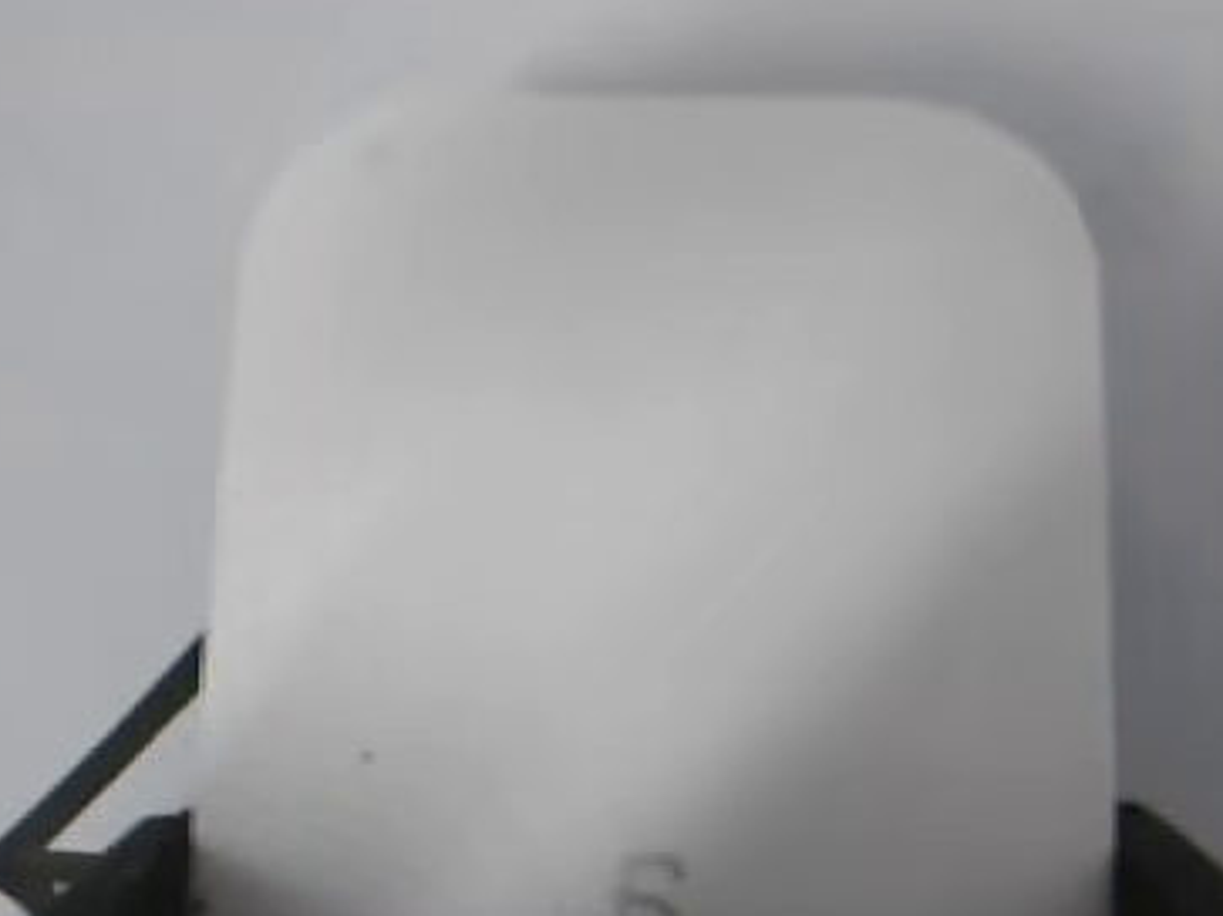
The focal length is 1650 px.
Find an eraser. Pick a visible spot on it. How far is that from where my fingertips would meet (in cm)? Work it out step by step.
Where the fingertips would meet: pixel (638, 915), depth ~ 12.1 cm
Eraser: pixel (648, 799), depth ~ 10.8 cm
Forward = object depth - fingertip depth = 10.8 - 12.1 = -1.3 cm
Right of the fingertips ~ 0.1 cm
Down from the fingertips ~ -1.0 cm
Straight-line distance = sqrt(forward**2 + right**2 + down**2) = sqrt((-1.3)**2 + 0.1**2 + (-1.0)**2) = 1.6 cm
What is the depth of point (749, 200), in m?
0.12
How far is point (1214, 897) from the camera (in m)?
0.10
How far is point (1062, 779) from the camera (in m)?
0.11
